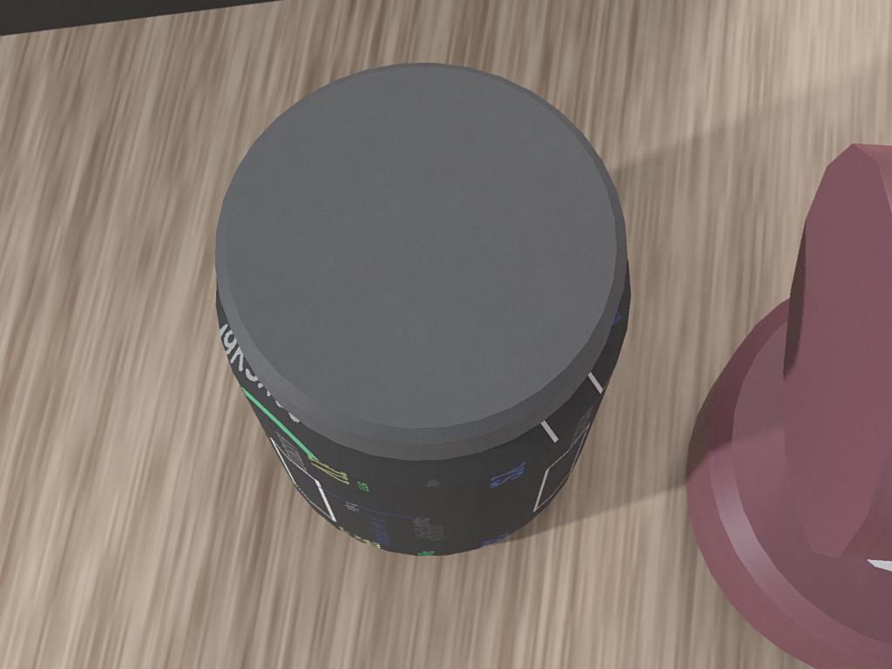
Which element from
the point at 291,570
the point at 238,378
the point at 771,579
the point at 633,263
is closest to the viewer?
the point at 238,378

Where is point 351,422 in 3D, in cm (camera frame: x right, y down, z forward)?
(-1.5, 1.4, 20.1)

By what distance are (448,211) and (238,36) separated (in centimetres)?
14.5

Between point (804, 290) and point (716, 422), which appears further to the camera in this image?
point (716, 422)

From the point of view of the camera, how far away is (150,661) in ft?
0.93

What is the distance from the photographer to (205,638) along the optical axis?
0.28m

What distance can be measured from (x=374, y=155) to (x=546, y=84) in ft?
0.41

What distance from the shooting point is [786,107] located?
327mm

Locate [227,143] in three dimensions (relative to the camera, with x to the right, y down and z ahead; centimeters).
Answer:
(-5.4, -4.8, 32.4)

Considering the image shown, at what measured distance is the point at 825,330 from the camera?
21.1cm

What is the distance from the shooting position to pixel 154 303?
1.019ft

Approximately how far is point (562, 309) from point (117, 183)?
0.509ft

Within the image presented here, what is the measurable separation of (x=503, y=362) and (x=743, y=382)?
0.08m

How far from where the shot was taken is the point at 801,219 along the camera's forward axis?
0.32 m

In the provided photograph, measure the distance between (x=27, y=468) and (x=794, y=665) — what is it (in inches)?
6.96

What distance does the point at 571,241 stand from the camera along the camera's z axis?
0.690 ft

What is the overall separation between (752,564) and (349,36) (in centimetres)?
16.7

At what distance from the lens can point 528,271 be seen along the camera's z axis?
20.9cm

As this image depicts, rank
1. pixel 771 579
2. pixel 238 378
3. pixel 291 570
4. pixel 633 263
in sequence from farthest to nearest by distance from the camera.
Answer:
pixel 633 263, pixel 291 570, pixel 771 579, pixel 238 378

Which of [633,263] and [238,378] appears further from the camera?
[633,263]

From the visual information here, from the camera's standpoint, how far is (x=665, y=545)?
29.2 centimetres

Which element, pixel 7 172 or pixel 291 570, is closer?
pixel 291 570

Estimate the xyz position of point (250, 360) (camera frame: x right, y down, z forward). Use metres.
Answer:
(-0.031, 0.004, 0.206)
